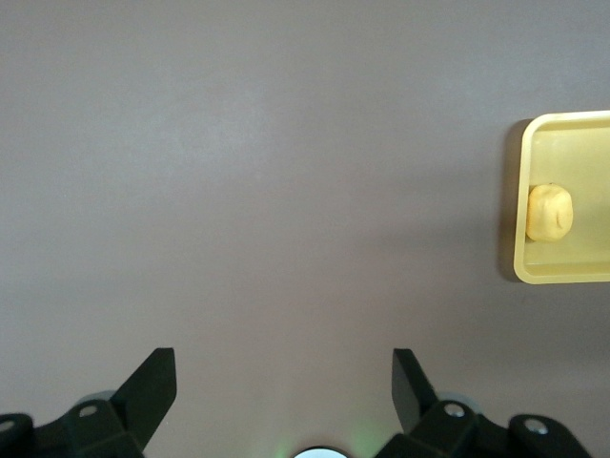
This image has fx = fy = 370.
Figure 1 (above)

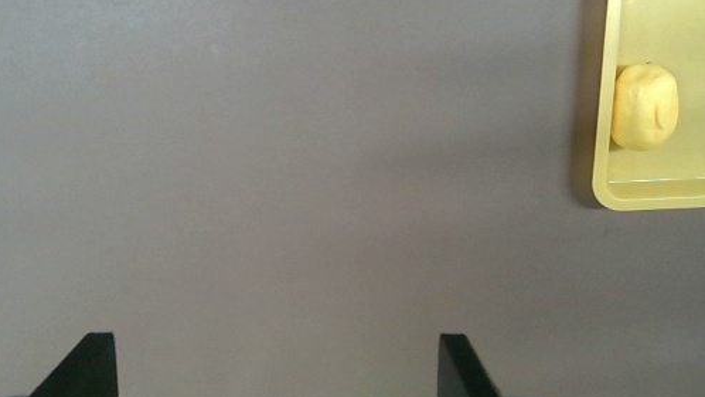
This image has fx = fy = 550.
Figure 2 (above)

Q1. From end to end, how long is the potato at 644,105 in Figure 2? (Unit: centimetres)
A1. 9.0

